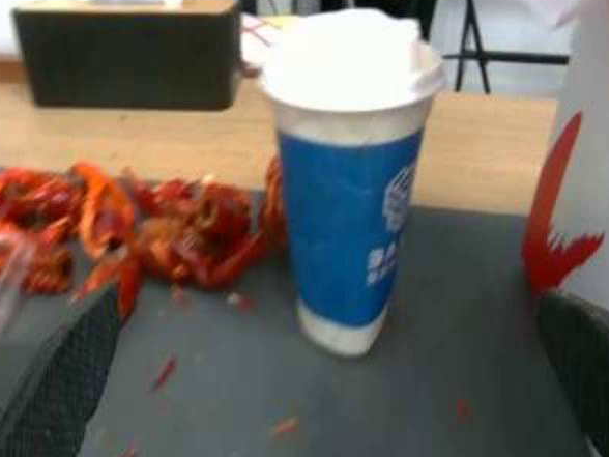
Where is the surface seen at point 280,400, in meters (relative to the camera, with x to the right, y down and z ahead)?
(-0.013, 0.068, 0.259)

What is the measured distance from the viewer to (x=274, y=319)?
304 millimetres

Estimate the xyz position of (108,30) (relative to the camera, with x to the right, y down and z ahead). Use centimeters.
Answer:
(-20.3, -15.3, 52.0)

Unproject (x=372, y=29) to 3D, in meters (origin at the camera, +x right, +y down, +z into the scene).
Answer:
(0.033, -0.073, 0.255)

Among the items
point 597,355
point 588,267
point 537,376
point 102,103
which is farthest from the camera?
point 102,103

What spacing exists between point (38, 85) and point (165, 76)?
0.141 meters

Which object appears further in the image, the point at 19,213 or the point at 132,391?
the point at 19,213

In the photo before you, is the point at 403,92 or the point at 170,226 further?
the point at 170,226

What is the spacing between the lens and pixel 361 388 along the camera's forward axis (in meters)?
0.267

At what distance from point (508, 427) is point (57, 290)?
0.269m

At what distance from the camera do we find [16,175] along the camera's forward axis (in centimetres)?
34.9

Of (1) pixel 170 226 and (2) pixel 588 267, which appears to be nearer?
(2) pixel 588 267

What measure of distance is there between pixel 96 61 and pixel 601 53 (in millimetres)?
469

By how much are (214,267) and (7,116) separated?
356 millimetres

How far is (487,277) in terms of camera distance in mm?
341

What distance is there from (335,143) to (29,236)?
21.5 cm

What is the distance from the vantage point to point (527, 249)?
338mm

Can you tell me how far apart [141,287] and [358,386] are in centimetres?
14.9

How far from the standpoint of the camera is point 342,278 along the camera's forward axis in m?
0.261

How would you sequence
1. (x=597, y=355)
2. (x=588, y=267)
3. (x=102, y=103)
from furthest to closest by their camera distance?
(x=102, y=103), (x=588, y=267), (x=597, y=355)

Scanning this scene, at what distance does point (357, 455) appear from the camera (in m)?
0.236

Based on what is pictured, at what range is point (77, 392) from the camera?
0.324 ft

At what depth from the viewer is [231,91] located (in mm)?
559
